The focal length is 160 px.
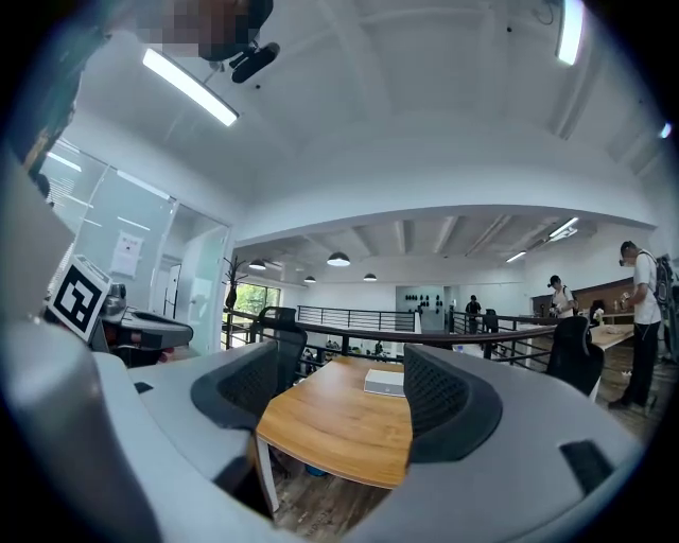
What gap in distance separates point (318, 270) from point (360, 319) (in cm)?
294.8

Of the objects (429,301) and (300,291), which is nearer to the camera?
(429,301)

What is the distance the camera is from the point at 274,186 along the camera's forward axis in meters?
2.542

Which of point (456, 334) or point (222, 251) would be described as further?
point (222, 251)

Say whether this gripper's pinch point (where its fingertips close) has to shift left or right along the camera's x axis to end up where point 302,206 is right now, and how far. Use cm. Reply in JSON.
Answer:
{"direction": "left", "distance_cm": 51.3}

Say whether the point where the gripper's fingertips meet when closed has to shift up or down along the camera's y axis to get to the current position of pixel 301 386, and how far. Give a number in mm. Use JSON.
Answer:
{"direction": "down", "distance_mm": 608}

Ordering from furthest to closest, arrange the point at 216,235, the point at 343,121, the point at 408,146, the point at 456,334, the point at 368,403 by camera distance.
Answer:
the point at 216,235
the point at 343,121
the point at 408,146
the point at 456,334
the point at 368,403

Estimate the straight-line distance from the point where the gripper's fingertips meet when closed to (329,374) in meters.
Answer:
1.065

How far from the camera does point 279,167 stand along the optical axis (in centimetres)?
256.7

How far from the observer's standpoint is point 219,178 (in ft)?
7.074

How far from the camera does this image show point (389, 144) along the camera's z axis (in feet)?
5.838

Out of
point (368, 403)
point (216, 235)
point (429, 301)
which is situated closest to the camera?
point (368, 403)

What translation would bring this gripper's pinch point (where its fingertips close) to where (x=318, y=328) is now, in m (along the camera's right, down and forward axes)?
(-0.225, 0.585, 1.515)

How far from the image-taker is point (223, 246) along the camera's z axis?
231.0 centimetres

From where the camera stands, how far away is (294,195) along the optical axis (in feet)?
7.328

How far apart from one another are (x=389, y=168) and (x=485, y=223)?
4.004m

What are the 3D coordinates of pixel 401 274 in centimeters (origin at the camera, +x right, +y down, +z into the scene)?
(246.5, 24.7, 623.0)

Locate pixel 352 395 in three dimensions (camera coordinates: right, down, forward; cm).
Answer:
(6.3, 67.1, 71.1)

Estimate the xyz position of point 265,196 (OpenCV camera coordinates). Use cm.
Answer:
(-134.0, -127.8, 256.7)

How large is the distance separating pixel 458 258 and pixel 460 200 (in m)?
5.370

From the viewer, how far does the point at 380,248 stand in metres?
6.329

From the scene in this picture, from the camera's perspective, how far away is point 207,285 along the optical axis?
2227mm

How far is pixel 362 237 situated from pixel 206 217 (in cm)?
462.7

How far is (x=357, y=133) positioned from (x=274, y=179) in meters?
1.642

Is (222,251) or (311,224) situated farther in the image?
(222,251)

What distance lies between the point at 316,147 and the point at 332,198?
4.044 feet

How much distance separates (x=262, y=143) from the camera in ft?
6.793
